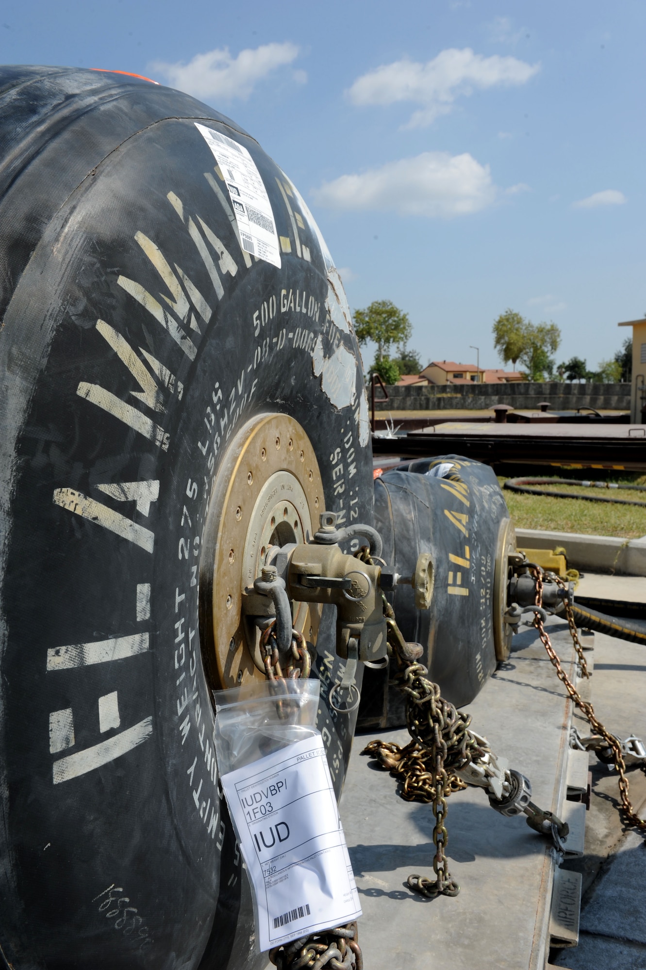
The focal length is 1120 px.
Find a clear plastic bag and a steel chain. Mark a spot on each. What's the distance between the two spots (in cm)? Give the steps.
Clear plastic bag: at (283, 810), depth ≈ 134.2 cm
Steel chain: at (426, 751), depth ≈ 177.9 cm
Gap across the image ≈ 21.4 cm
Depth gap = 177.9 - 134.2 = 43.7 cm
Total distance = sqrt(gap across the image^2 + depth gap^2) = sqrt(21.4^2 + 43.7^2) = 48.7 cm
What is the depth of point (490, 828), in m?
2.13
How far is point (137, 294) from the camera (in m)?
1.16
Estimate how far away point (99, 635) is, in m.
1.12
